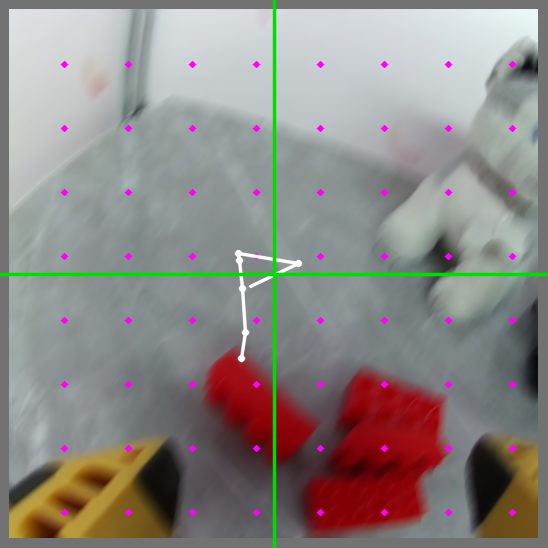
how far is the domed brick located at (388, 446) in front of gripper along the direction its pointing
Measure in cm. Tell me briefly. 6.3 centimeters along the approach axis.
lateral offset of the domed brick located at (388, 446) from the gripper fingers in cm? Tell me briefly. Around 3.2 centimeters right.
